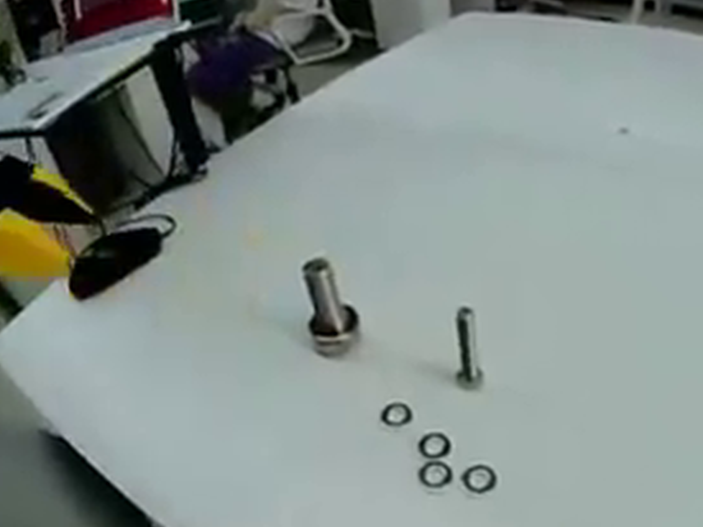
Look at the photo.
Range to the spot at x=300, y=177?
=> Roughly 59.7cm.
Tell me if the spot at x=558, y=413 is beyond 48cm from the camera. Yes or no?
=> No.
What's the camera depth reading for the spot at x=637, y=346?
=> Roughly 31.3cm.
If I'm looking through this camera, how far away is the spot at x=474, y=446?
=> Roughly 28.6cm.
